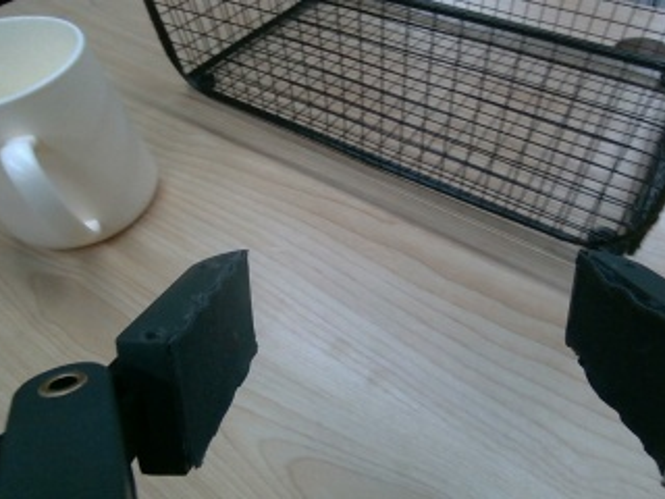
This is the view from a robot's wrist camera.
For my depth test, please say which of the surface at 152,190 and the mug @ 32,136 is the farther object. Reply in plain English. Comparing the surface at 152,190 with the mug @ 32,136, the object at greater depth is the surface at 152,190.
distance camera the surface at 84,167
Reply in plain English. From where the picture was taken, the surface at 84,167 is about 8.9 inches away.
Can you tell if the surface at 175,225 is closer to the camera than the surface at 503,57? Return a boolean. True
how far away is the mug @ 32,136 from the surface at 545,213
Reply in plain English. The actual distance between the surface at 545,213 and the mug @ 32,136 is close to 9.8 inches.
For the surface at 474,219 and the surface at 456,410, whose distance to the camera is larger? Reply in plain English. Depth comparison of the surface at 474,219 and the surface at 456,410: the farther is the surface at 474,219.
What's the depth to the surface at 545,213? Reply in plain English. The z-distance from the camera to the surface at 545,213 is 9.5 inches.
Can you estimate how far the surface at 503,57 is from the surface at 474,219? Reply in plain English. The 3D distance between the surface at 474,219 and the surface at 503,57 comes to 6.9 inches.
